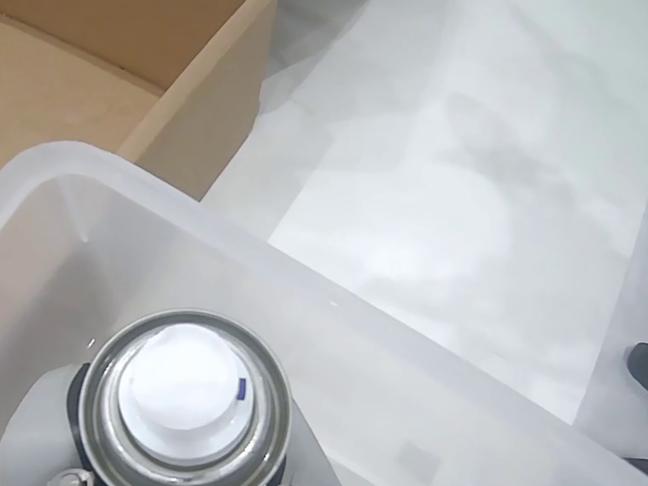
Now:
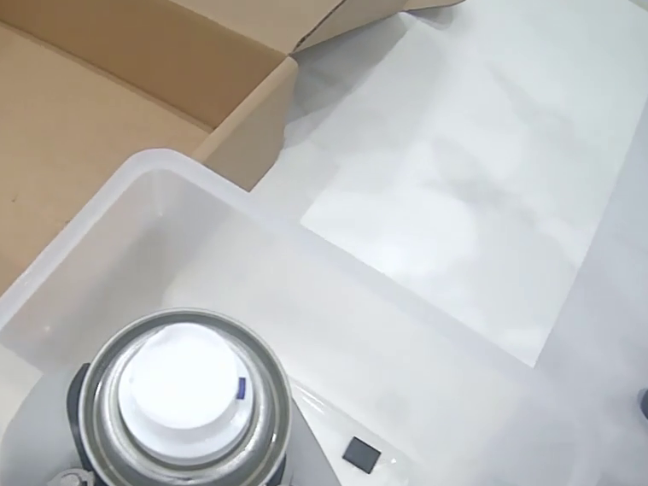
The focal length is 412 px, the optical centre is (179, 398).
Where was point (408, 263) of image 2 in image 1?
[427, 265]
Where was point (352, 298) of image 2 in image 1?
[390, 379]
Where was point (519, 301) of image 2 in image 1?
[563, 308]
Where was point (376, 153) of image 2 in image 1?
[377, 117]
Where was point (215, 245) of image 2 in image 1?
[169, 283]
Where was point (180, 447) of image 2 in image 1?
moved
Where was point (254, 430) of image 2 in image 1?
moved
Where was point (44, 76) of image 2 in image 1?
out of view
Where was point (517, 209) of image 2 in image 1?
[554, 186]
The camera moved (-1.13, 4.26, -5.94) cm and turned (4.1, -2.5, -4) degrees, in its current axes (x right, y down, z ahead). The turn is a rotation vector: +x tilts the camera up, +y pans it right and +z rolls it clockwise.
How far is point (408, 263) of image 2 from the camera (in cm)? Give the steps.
In image 1: (427, 265)
Lens distortion: small
Without the rotation = (427, 265) rotated by (-4.1, 2.5, 4) degrees = (455, 312)
Parallax in y = 312 − 263 = 49 px
Pixels from centre = 312 − 398 = -86 px
Depth = (focal length × move down − pixels from centre × move ahead) / parallax = (412 × 4.26 − (-86) × (-5.94)) / 49 = (1755.12 − 510.84) / 49 = 1244.28 / 49 = 25.4 cm
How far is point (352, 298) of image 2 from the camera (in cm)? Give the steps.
In image 1: (390, 379)
Lens distortion: small
Without the rotation = (390, 379) rotated by (-4.1, 2.5, 4) degrees = (413, 424)
Parallax in y = 424 − 298 = 126 px
Pixels from centre = 424 − 398 = 26 px
Depth = (focal length × move down − pixels from centre × move ahead) / parallax = (412 × 4.26 − 26 × (-5.94)) / 126 = (1755.12 − (-154.44)) / 126 = 1909.56 / 126 = 15.2 cm
